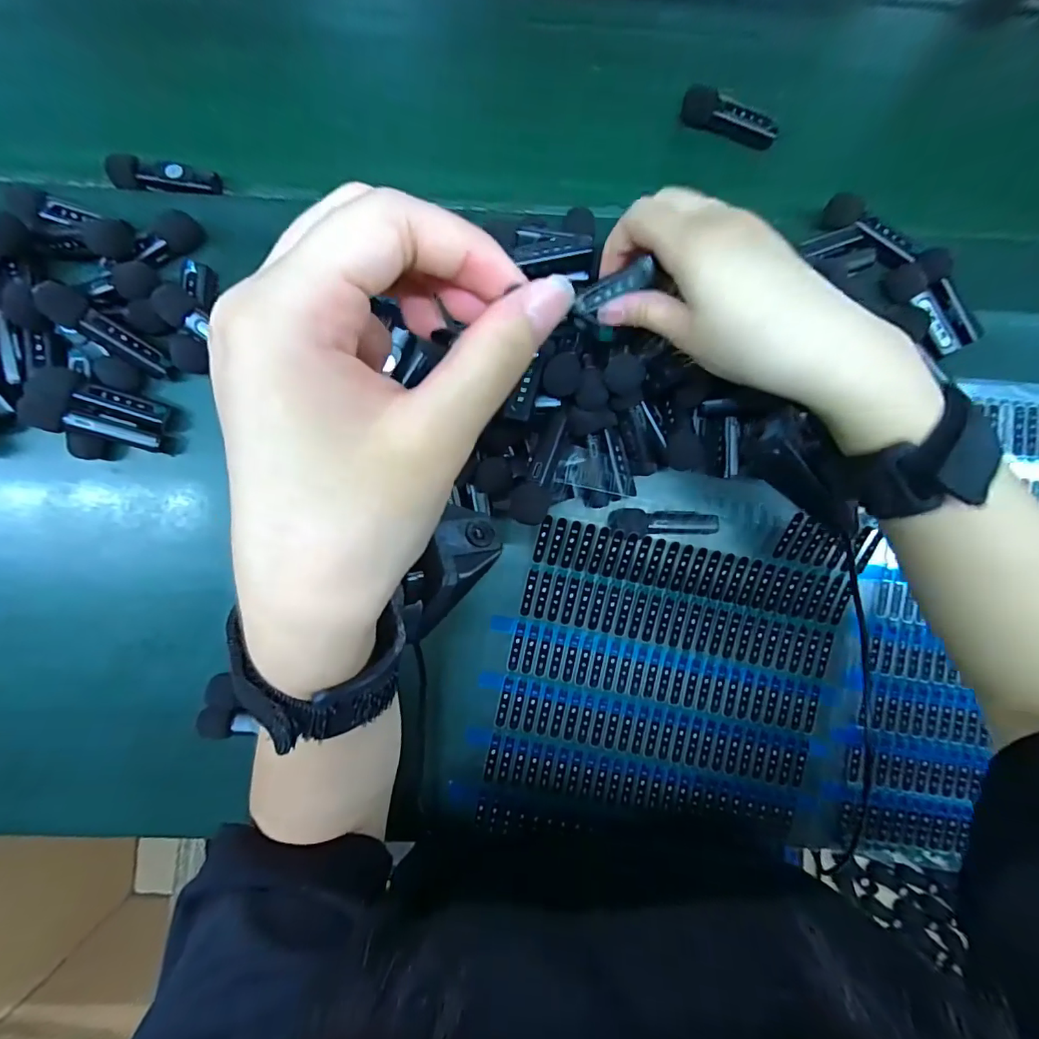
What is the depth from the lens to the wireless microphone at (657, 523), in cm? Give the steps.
Edges: (607, 520), (719, 527)
Physical size across the view ≈ 6.8 cm
Size in pixels = √((719 − 607)² + (527 − 520)²) = 112 px
Focal length ≈ 500 px
Distance from the camera = focal length × physical size ÷ size in pixels = 500 × 6.8 ÷ 112 = 30.4 cm
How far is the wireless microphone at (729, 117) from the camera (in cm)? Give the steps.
Edges: (681, 101), (778, 133)
Physical size across the view ≈ 6.7 cm
Size in pixels = √((778 − 681)² + (133 − 101)²) = 102 px
Distance from the camera = focal length × physical size ÷ size in pixels = 500 × 6.7 ÷ 102 = 32.8 cm
